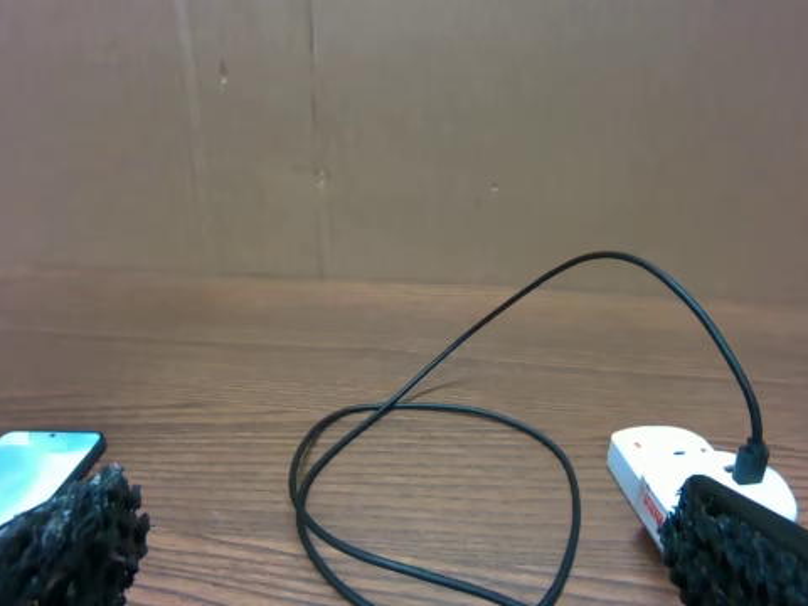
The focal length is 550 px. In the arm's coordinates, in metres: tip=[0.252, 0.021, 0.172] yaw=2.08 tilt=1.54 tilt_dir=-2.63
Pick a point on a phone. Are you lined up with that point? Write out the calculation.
Phone: pixel (19, 472)
Where the gripper would land, going straight down: below the picture
Offset right in the picture ~ -0.250 m
Offset up in the picture ~ 0.191 m
Picture right, in the arm's axes = (cos(yaw), sin(yaw)) = (cos(2.08), sin(2.08)) = (-0.487, 0.873)
Picture up, in the arm's axes = (-sin(yaw), cos(yaw)) = (-0.873, -0.487)
Move = offset right * picture right + offset up * picture up = -0.250 * (-0.487, 0.873) + 0.191 * (-0.873, -0.487) = (-0.045, -0.311) m
Goal = tip + move = (0.252, 0.021) + (-0.045, -0.311) = (0.207, -0.290) m
Distance to move = sqrt((-0.045)**2 + (-0.311)**2) = 0.314 m
Lined up (within 0.02 m)? 0.314 >= 0.02, so no
